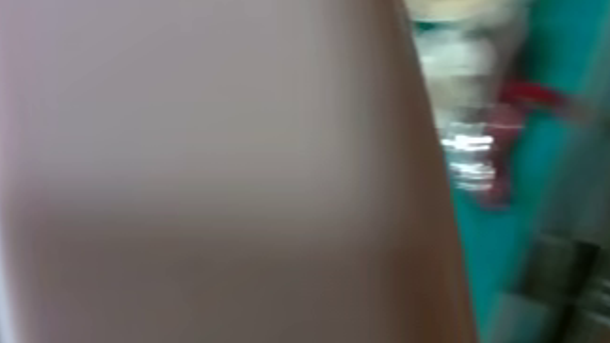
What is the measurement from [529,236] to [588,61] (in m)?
0.147

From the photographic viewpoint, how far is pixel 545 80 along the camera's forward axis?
0.351 meters

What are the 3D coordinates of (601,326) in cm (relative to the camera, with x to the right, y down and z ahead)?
(15.4, 8.1, 29.3)

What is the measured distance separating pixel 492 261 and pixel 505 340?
0.370 feet

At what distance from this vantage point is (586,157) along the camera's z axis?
0.828 feet

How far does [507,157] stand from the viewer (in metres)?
0.352

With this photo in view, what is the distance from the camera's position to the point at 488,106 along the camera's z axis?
33.3 centimetres

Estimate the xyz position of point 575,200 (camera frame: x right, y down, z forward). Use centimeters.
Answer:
(12.1, 1.2, 25.8)

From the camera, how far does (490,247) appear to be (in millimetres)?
358

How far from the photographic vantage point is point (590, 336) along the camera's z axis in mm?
296

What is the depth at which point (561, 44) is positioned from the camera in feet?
1.141

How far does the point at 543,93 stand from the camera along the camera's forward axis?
0.343 meters

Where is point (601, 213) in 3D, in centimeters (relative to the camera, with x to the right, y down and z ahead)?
(14.1, 1.9, 27.2)

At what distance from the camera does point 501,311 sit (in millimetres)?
245

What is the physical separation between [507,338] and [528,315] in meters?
0.016
